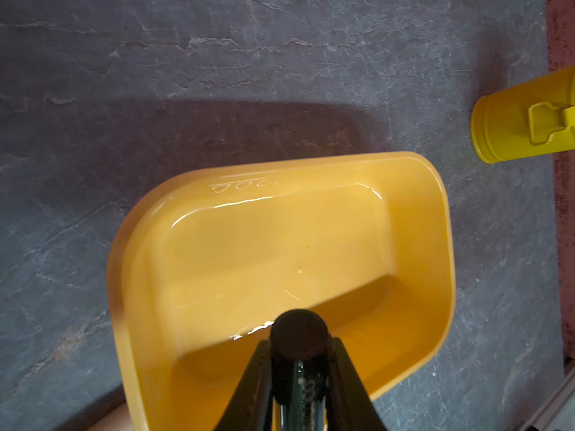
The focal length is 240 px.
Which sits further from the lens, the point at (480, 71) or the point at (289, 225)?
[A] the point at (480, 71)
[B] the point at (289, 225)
[A]
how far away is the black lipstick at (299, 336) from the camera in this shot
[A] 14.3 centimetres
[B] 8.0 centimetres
[B]
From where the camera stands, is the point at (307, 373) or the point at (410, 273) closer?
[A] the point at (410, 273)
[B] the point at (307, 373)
[B]
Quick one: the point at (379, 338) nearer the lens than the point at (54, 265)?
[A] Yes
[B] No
[B]
